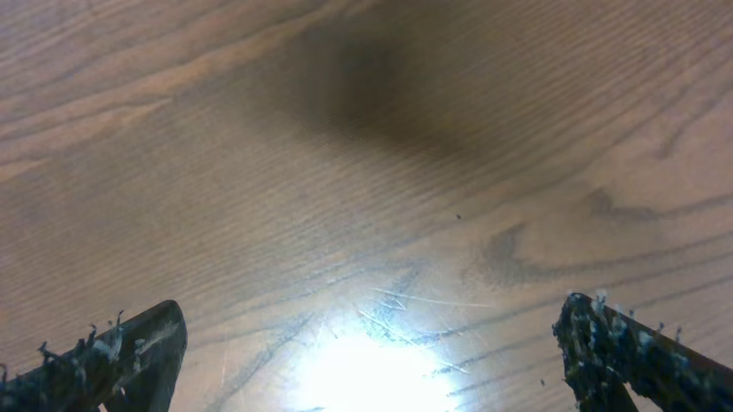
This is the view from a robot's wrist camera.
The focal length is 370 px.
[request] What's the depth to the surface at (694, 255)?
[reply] 0.241 m
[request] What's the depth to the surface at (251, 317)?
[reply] 0.257 m
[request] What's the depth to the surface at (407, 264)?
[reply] 0.252 m
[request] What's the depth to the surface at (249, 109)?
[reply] 0.262 m
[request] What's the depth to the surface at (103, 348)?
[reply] 0.068 m
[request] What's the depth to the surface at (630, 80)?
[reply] 0.247 m
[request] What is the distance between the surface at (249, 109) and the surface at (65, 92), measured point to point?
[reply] 0.139 m
